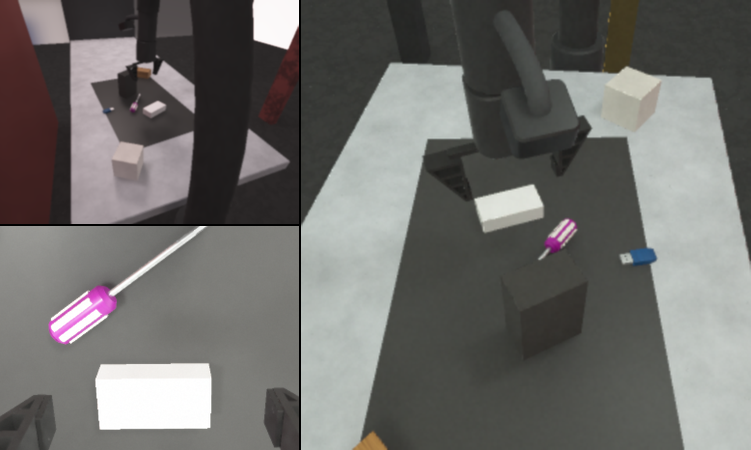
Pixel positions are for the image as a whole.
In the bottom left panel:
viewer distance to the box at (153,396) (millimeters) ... 259
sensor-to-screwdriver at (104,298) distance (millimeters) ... 238
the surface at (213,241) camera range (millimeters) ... 238
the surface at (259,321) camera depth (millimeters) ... 257
